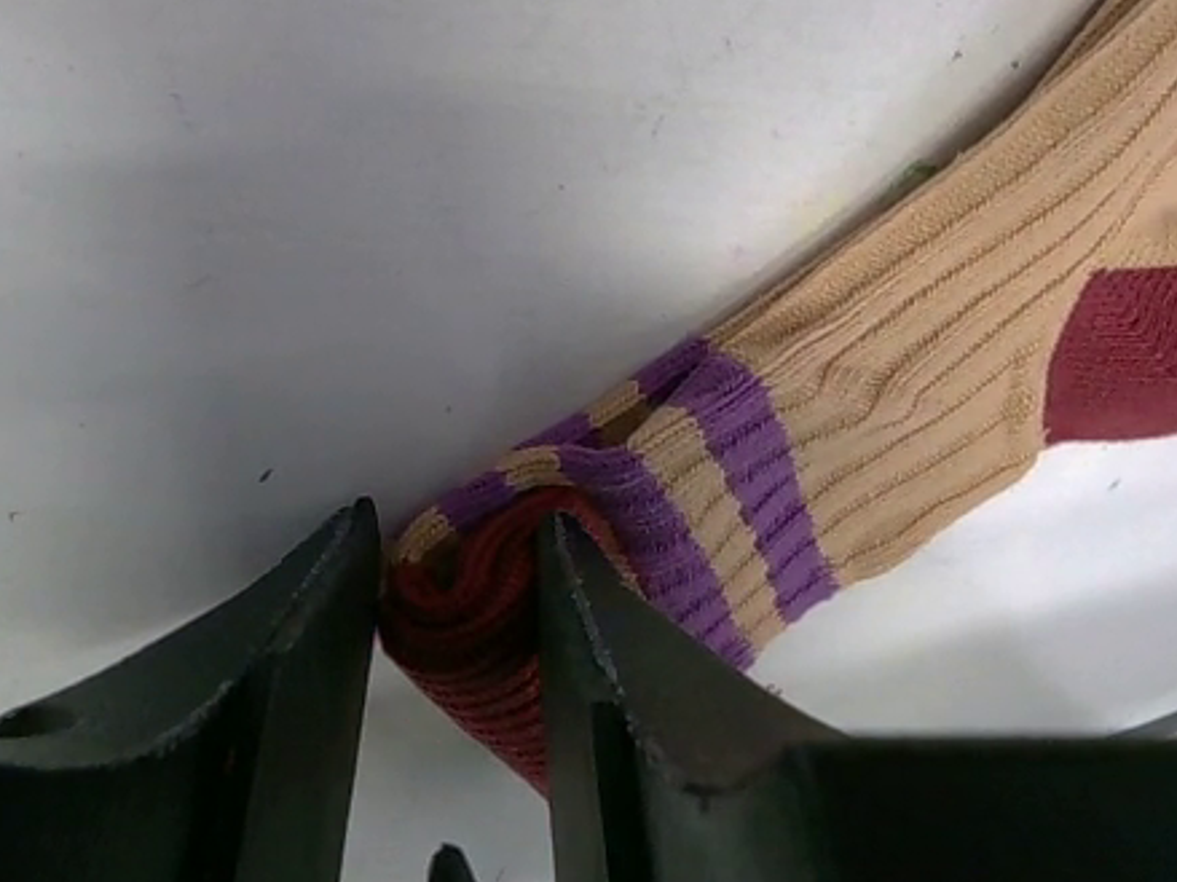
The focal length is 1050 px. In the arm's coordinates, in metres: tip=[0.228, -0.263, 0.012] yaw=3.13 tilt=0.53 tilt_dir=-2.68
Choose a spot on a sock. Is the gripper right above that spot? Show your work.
Sock: pixel (802, 443)
Where the gripper would land: (450, 528)
Error right in the picture ≈ 0.059 m
Error up in the picture ≈ -0.002 m
Picture right, in the arm's axes = (cos(yaw), sin(yaw)) = (cos(3.13), sin(3.13)) = (-1.000, 0.012)
Picture up, in the arm's axes = (-sin(yaw), cos(yaw)) = (-0.012, -1.000)
Move = error right × picture right + error up × picture up = 0.059 × (-1.000, 0.012) + (-0.002) × (-0.012, -1.000) = (-0.059, 0.003) m
Goal = tip + move = (0.228, -0.263) + (-0.059, 0.003) = (0.169, -0.260) m
Distance to move = √((-0.059)² + 0.003²) = 0.059 m
Lined up (within 0.02 m)? 0.059 ≥ 0.02, so no
